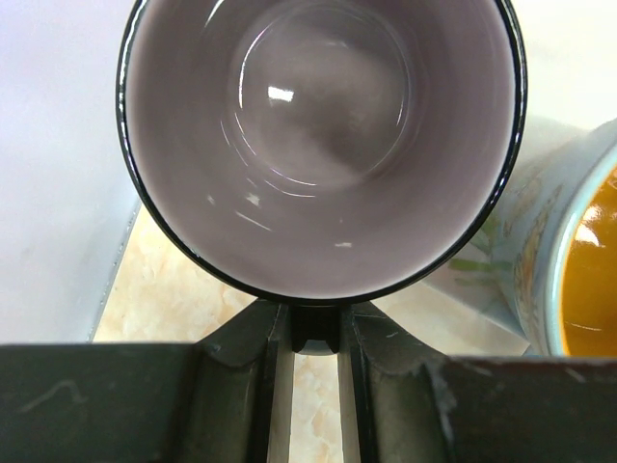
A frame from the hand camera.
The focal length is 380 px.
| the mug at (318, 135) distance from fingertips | 0.06 m |
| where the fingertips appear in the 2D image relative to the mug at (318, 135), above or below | below |
